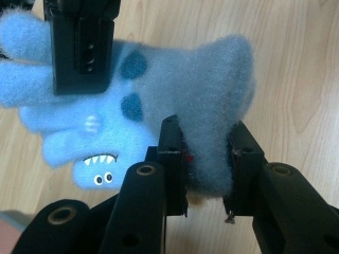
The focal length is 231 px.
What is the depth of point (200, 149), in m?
0.081
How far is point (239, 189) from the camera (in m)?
0.078
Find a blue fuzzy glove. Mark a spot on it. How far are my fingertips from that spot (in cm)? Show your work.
Where the fingertips would meet: at (198, 142), depth ≈ 11.4 cm
Blue fuzzy glove: at (166, 95), depth ≈ 9.4 cm
Forward = object depth − fingertip depth = 9.4 − 11.4 = -2.0 cm
Right of the fingertips ≈ -1.5 cm
Down from the fingertips ≈ -2.0 cm
Total distance = √(forward² + right² + down²) = √((-2.0)² + (-1.5)² + (-2.0)²) = 3.2 cm
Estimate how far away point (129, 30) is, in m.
0.316
